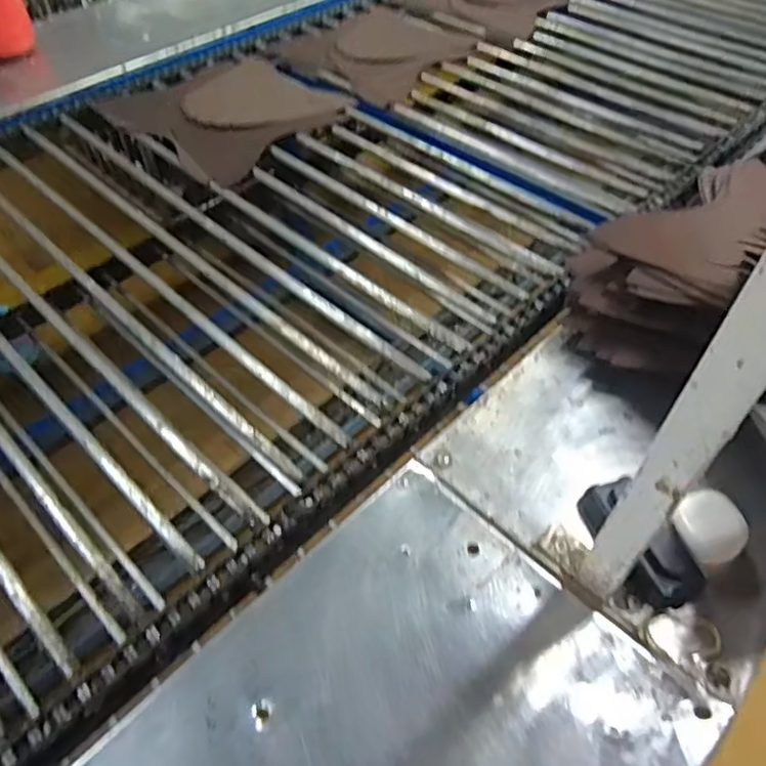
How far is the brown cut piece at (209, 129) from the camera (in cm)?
101.2
